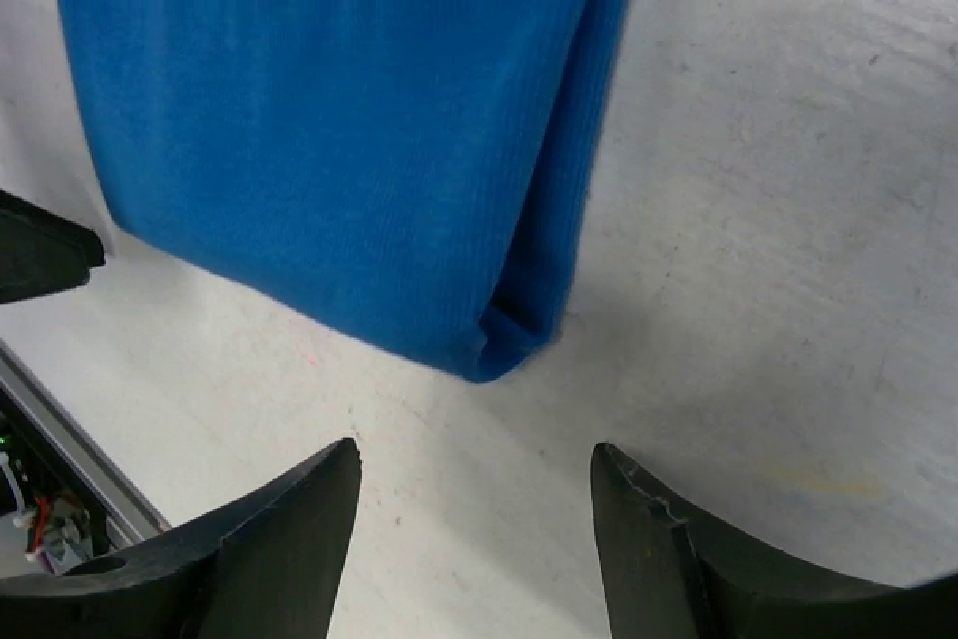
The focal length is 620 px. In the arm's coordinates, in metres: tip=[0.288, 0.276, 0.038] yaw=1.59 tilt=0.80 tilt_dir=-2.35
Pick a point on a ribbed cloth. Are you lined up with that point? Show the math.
Ribbed cloth: pixel (375, 162)
Where the gripper would land if lowered straight down: (526, 427)
Gap right in the image: about -0.030 m
Gap up in the image: about 0.068 m
Image right, in the arm's axes = (cos(yaw), sin(yaw)) = (cos(1.59), sin(1.59)) = (-0.019, 1.000)
Image up, in the arm's axes = (-sin(yaw), cos(yaw)) = (-1.000, -0.019)
Move = gap right * image right + gap up * image up = -0.030 * (-0.019, 1.000) + 0.068 * (-1.000, -0.019) = (-0.067, -0.031) m
Goal = tip + move = (0.288, 0.276) + (-0.067, -0.031) = (0.221, 0.245) m
Length of the move = sqrt((-0.067)^2 + (-0.031)^2) = 0.074 m
Lined up (within 0.02 m)? 0.074 >= 0.02, so no
